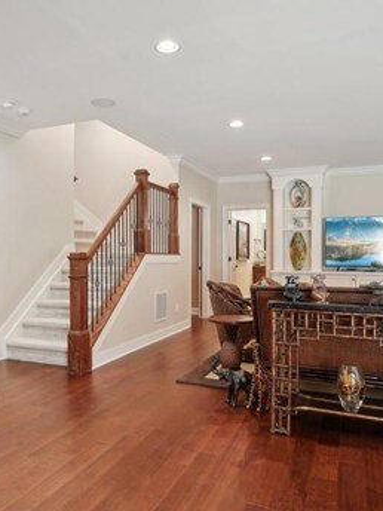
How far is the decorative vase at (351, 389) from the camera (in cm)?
262.3
